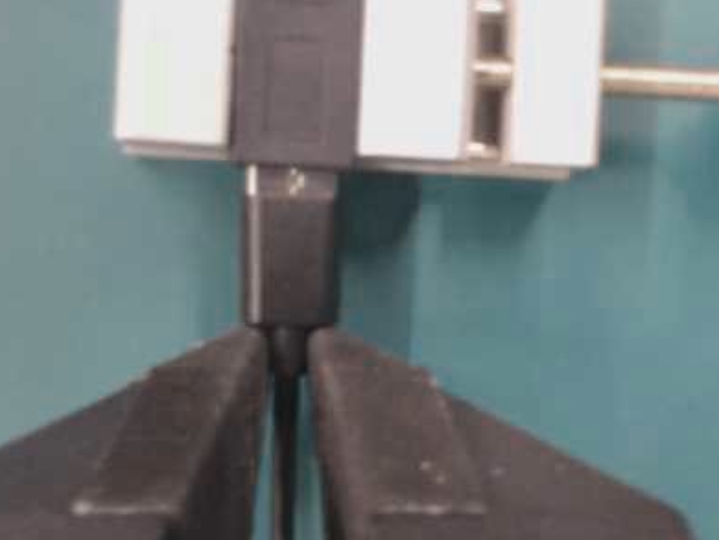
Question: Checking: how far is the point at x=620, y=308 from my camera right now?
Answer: Around 0.200m.

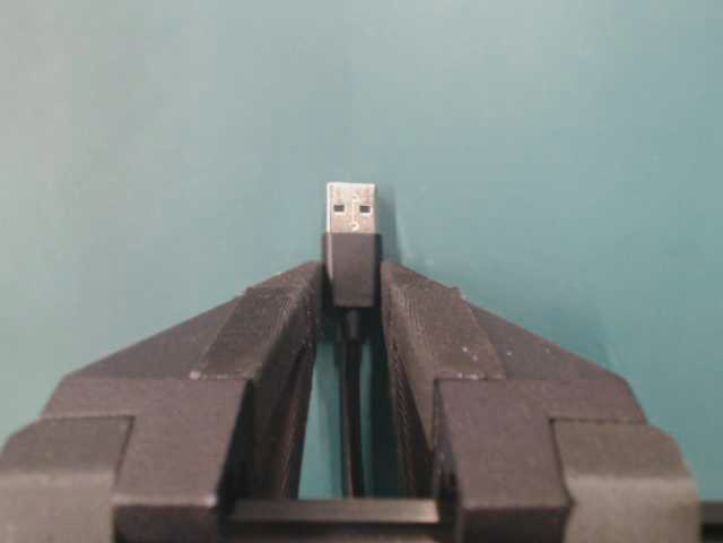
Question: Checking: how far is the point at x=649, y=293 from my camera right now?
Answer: Around 0.167m.

